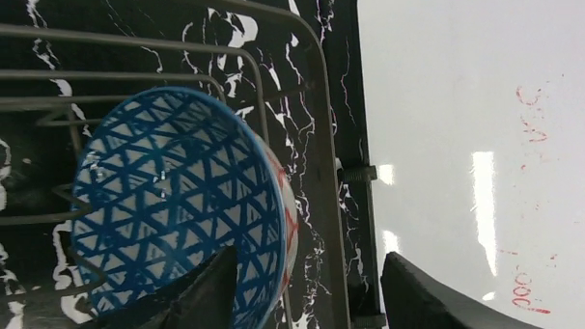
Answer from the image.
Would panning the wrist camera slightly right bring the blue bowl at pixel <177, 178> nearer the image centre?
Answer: no
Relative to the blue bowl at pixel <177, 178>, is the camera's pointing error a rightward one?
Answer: yes
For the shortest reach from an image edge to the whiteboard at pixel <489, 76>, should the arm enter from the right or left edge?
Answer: right
